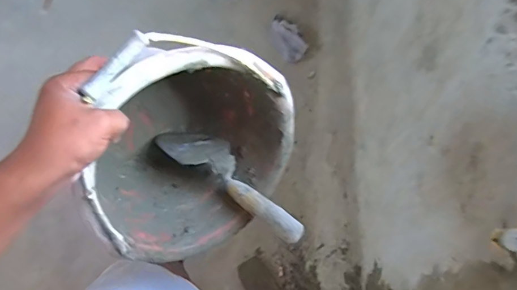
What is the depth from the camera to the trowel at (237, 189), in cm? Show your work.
Opposite edges: (159, 134), (301, 238)
Real span across the line of sight ≈ 26.1 cm
Span in the image = √((301 - 159)² + (238 - 134)²) = 176 px
Focal length ≈ 410 px
Distance from the camera = focal length · real span / span in the image = 410 · 26.1 / 176 = 60.8 cm
